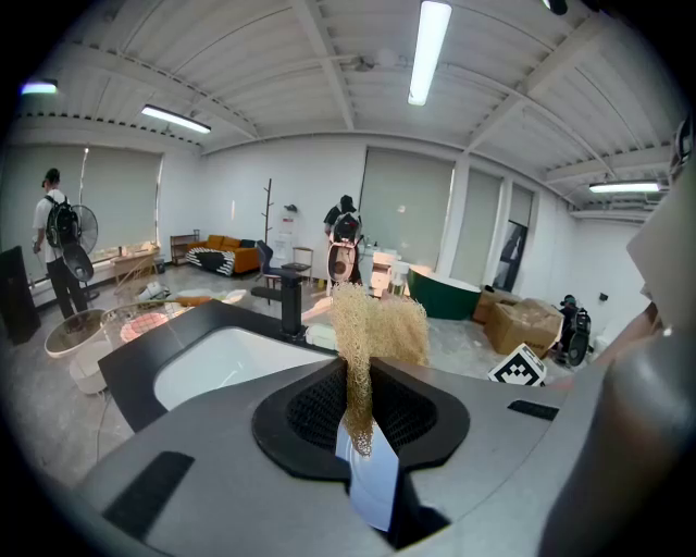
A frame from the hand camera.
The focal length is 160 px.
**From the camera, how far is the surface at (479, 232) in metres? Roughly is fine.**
2.5

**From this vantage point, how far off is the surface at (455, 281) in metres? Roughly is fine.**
2.5

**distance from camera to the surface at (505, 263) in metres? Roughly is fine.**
2.8

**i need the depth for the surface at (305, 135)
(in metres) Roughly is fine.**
2.4

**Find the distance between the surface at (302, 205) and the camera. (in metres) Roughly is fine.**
2.7

